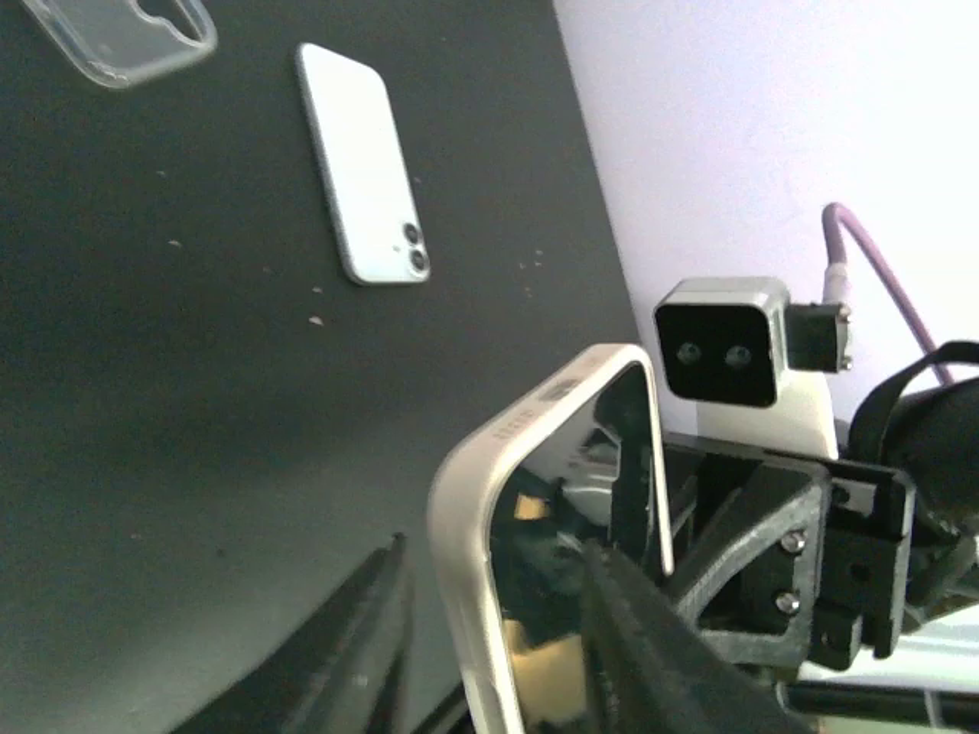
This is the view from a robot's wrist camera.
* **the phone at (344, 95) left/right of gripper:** left
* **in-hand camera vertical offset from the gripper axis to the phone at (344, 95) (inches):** 3 up
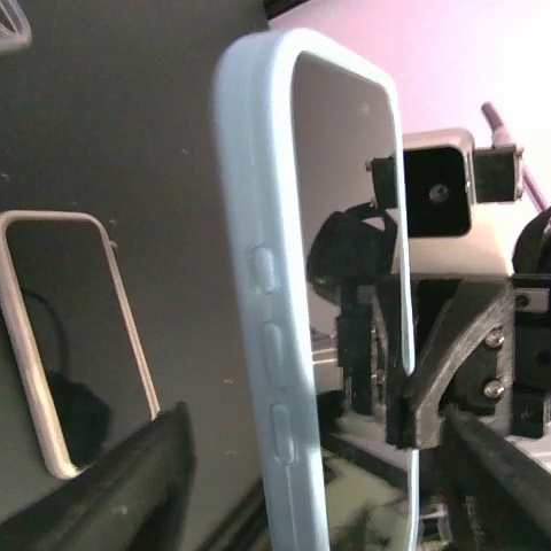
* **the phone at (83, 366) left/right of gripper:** left
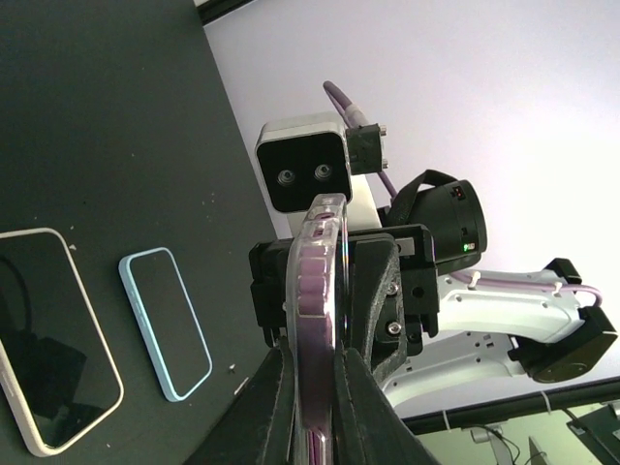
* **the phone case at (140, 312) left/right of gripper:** left
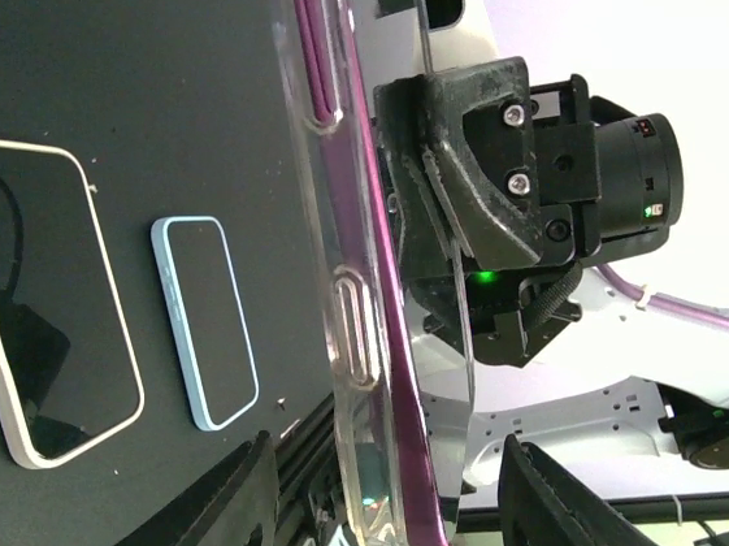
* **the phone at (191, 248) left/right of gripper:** left
